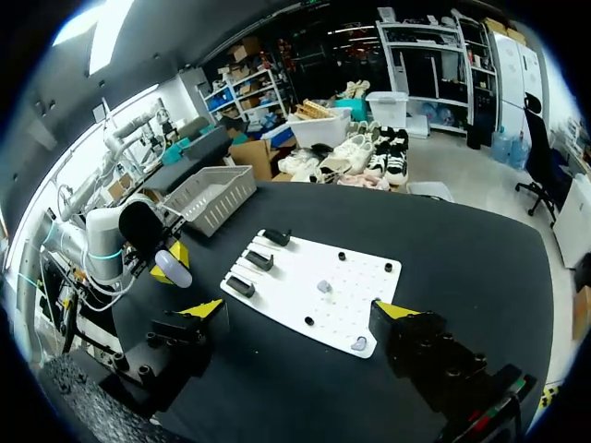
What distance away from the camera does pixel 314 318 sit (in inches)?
10.41

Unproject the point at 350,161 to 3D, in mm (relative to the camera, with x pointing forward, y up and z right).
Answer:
(883, 340, 247)

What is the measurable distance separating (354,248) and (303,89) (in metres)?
3.873

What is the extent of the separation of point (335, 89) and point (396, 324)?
154.09 inches

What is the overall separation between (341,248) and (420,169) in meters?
1.873

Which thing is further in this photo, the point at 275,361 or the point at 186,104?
the point at 186,104

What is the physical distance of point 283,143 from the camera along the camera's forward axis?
82.61 inches

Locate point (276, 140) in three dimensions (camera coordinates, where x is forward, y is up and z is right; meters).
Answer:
(2.069, 1.055, -0.266)

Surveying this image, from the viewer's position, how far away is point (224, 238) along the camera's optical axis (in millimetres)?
469

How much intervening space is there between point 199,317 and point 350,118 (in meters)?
1.424

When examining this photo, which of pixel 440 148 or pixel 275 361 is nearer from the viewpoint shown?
pixel 275 361

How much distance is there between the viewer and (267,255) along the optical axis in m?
0.377

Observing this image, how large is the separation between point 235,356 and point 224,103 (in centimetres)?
481.8

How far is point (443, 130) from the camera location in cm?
214.6

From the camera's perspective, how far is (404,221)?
0.343m

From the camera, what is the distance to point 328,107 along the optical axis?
132.9 cm

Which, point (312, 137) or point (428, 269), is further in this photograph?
point (312, 137)

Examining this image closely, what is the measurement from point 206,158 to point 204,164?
52 millimetres

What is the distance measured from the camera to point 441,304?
0.713ft

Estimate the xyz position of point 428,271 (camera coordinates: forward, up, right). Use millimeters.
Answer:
(260, -64, 206)

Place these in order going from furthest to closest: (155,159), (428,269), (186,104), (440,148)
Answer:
(186,104) > (155,159) > (440,148) > (428,269)

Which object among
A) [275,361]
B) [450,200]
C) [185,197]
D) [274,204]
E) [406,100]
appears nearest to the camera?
[275,361]

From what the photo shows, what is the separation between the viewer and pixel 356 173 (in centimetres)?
89.8
